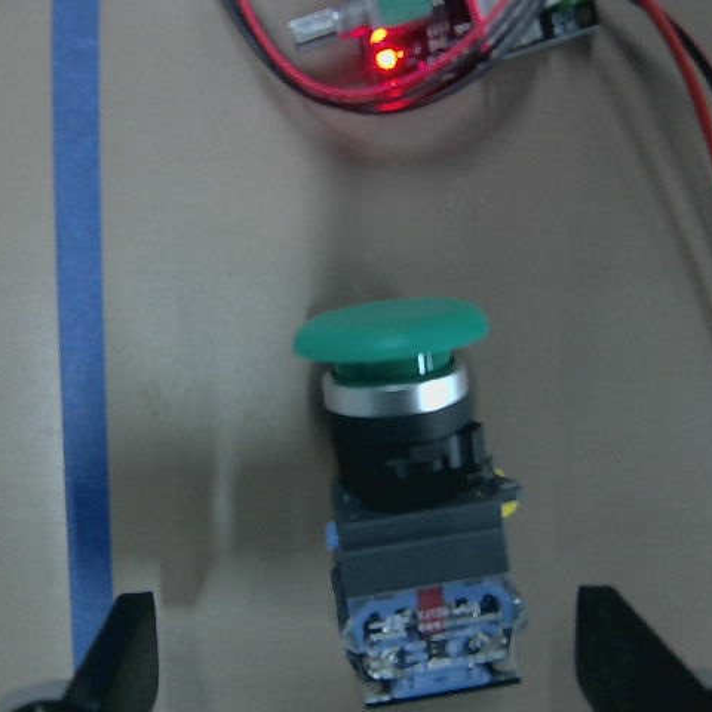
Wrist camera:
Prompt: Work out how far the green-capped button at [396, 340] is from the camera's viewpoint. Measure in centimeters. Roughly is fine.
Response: 12 centimeters

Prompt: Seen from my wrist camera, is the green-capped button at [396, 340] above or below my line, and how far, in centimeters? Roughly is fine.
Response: 6 centimeters up

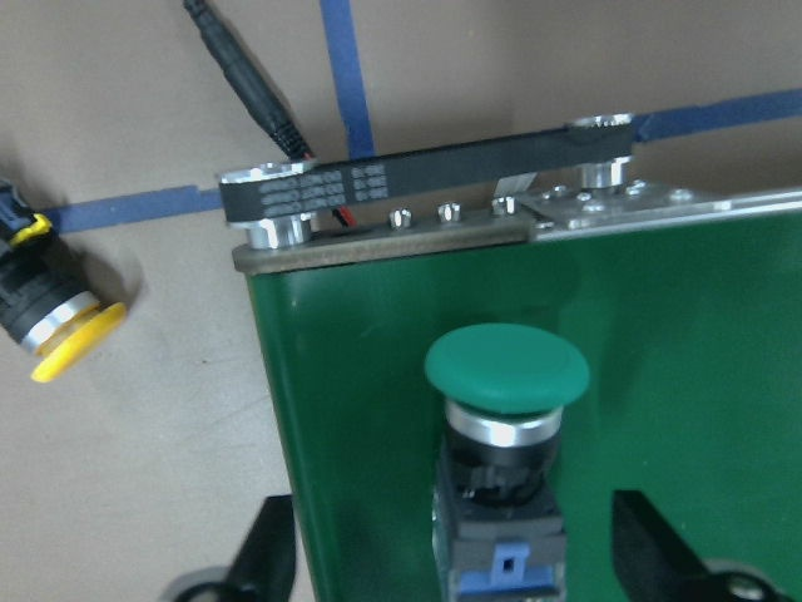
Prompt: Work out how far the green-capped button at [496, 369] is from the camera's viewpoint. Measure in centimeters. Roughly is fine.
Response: 15 centimeters

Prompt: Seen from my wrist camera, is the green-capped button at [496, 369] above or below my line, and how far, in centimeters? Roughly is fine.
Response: 4 centimeters up

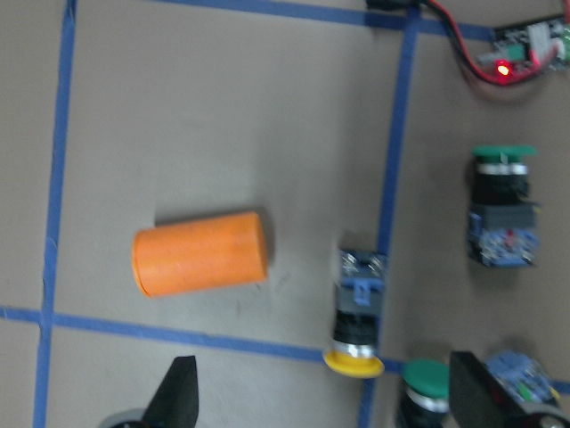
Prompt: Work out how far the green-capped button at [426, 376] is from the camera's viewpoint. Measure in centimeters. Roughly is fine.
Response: 27 centimeters

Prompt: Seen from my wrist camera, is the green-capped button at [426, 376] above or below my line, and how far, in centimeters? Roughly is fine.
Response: 6 centimeters down

